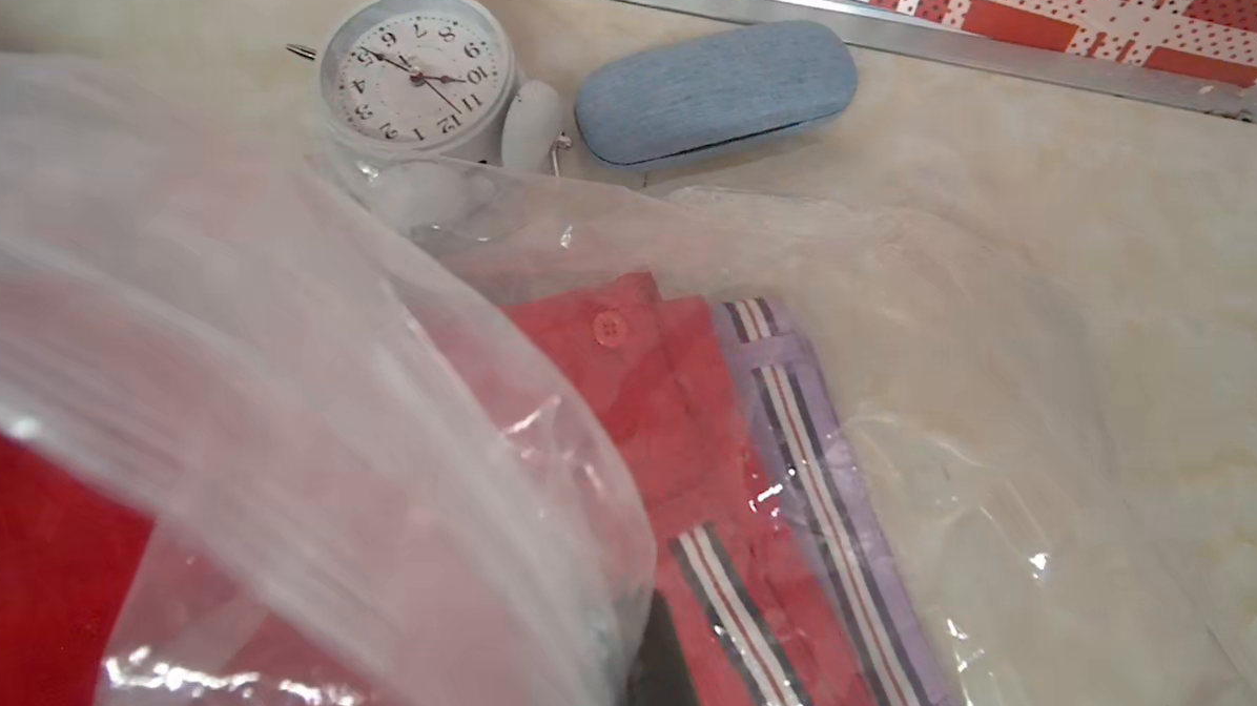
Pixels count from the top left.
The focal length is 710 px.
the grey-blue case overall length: 6.7 inches
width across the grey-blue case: 2.6 inches
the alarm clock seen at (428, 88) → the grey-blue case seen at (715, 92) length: 6.4 inches
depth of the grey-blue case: 16.3 inches
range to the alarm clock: 14.9 inches
